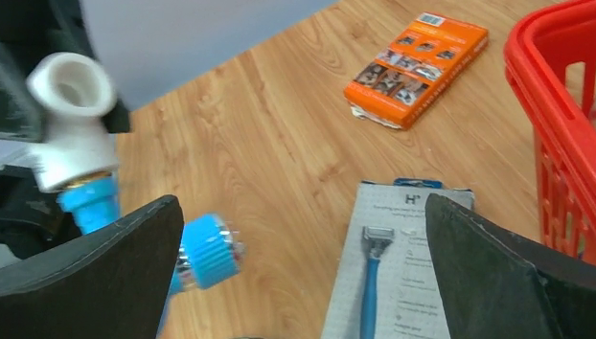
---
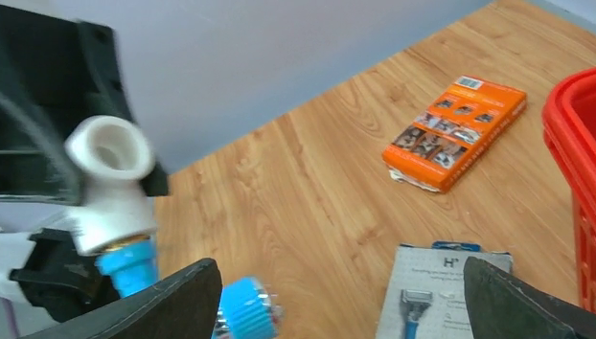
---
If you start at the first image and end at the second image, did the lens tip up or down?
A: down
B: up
B: up
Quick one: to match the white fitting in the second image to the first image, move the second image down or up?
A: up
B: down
A: up
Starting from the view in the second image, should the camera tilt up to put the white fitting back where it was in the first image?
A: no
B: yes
A: no
